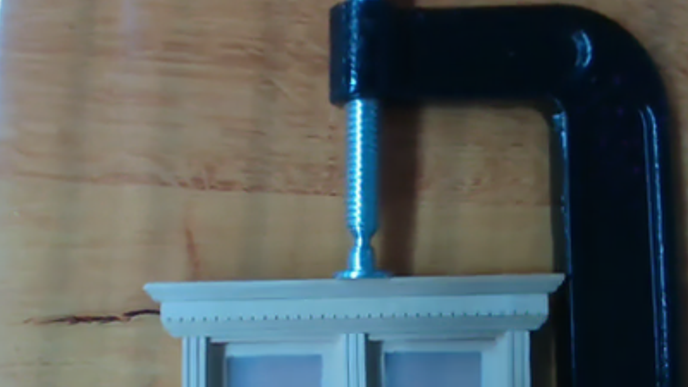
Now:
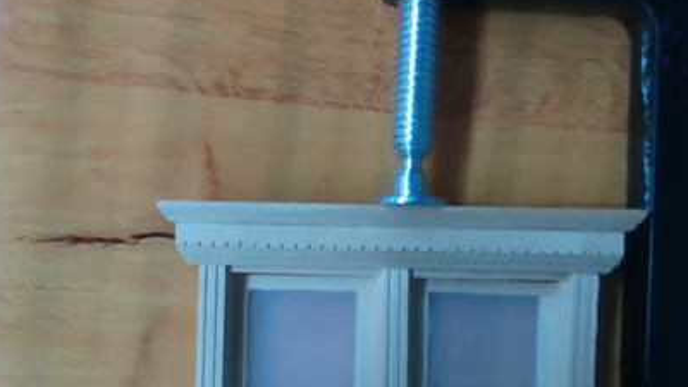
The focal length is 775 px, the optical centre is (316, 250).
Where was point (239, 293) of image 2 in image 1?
[219, 360]
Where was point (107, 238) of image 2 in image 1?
[103, 316]
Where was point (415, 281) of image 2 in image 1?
[371, 343]
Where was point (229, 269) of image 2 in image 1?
[209, 340]
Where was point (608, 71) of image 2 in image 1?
[530, 154]
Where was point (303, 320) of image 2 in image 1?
[276, 382]
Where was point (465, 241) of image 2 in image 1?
[411, 307]
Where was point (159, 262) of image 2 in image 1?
[148, 336]
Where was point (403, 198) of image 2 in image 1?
[355, 272]
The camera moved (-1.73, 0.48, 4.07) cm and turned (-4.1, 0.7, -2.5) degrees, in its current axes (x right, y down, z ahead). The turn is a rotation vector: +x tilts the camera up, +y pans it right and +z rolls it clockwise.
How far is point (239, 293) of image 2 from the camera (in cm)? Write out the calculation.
Same point in image 1: (219, 360)
Lens distortion: small
Corrected for the turn = (219, 360) rotated by (4.1, -0.7, 2.5) degrees = (207, 300)
Shift in x = 207 − 239 = -32 px
Pixels from centre = 207 − 316 = -109 px
Depth = (focal length × move right − pixels from centre × move ahead) ÷ shift = (775 × (-1.73) − (-109) × 4.07) ÷ (-32) = (-1340.75 − (-443.63)) ÷ (-32) = -897.12 ÷ (-32) = 28.0 cm
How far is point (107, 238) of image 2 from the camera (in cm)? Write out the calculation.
Same point in image 1: (103, 316)
Lens distortion: small
Corrected for the turn = (103, 316) rotated by (4.1, -0.7, 2.5) degrees = (92, 251)
Shift in x = 92 − 107 = -15 px
Pixels from centre = 92 − 316 = -224 px
Depth = (focal length × move right − pixels from centre × move ahead) ÷ shift = (775 × (-1.73) − (-224) × 4.07) ÷ (-15) = (-1340.75 − (-911.68)) ÷ (-15) = -429.07 ÷ (-15) = 28.6 cm
